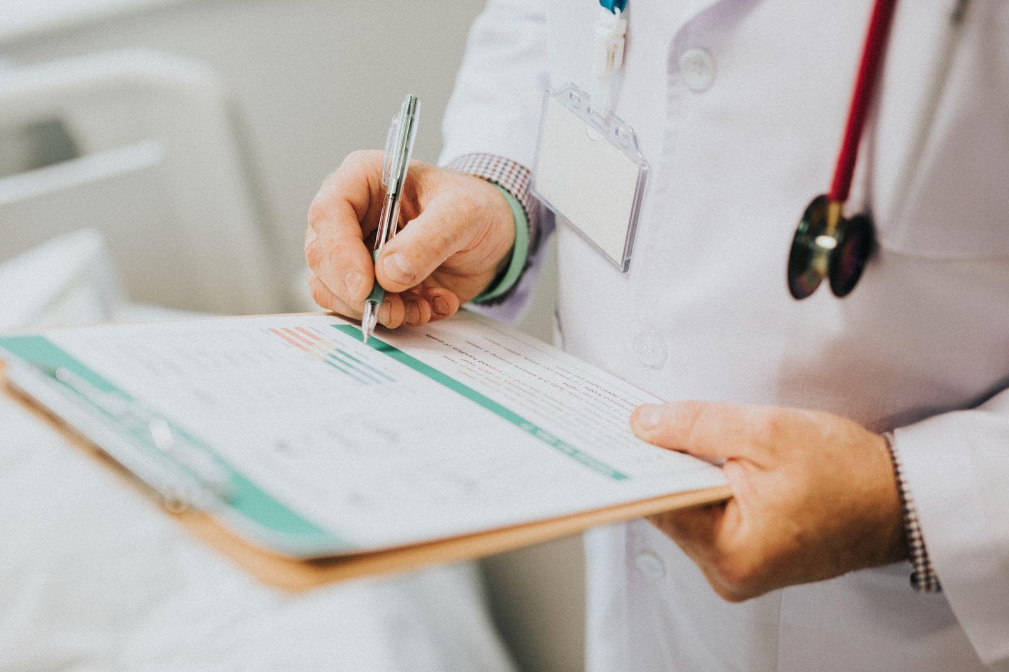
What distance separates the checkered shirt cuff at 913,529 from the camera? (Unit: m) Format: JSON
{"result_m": 0.461}

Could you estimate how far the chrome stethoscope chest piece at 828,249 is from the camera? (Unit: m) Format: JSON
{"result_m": 0.446}

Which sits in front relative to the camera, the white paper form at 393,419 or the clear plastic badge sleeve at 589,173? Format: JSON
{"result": "white paper form"}

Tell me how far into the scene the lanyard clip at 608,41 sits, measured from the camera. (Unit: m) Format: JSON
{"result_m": 0.519}

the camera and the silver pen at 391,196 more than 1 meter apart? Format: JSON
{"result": false}

